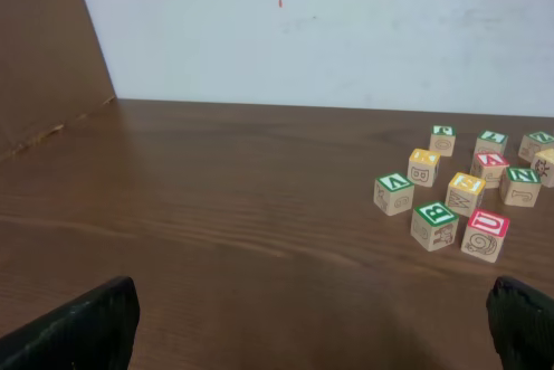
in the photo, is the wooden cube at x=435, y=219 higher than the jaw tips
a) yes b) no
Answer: a) yes
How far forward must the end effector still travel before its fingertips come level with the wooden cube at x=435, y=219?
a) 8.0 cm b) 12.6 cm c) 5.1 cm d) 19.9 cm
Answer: d) 19.9 cm
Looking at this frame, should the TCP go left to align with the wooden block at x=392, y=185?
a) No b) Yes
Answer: a) No
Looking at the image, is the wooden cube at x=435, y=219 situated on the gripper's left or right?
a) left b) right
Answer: b) right
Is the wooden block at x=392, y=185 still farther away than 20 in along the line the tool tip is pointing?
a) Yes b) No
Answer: b) No
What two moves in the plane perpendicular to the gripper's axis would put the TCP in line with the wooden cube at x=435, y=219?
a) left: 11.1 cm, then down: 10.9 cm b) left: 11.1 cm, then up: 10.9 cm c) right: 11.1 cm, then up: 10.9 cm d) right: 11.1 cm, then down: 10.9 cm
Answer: d) right: 11.1 cm, then down: 10.9 cm
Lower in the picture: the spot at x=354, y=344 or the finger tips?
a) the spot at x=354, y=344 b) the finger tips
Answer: a) the spot at x=354, y=344
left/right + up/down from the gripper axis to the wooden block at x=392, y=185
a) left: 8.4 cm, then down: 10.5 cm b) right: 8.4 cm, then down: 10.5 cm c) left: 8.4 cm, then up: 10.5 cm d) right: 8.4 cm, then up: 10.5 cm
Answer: b) right: 8.4 cm, then down: 10.5 cm
